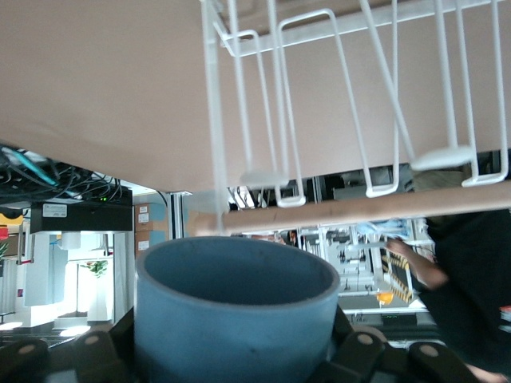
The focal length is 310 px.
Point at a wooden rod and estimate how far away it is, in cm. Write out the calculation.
Pixel: (359, 212)
Opposite edges: (366, 198), (369, 220)
Size in the image = √((369 − 366)² + (220 − 198)²) = 22 px
Actual size ≈ 1.3 cm
Depth = focal length × actual size / size in the image = 310 × 1.3 / 22 = 18.3 cm
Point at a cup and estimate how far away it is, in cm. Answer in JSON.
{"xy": [236, 311], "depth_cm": 8.1}
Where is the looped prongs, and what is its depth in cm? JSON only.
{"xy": [348, 83], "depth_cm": 36.8}
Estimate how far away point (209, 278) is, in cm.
14.3
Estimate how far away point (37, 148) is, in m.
0.506
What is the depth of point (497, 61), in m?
0.345
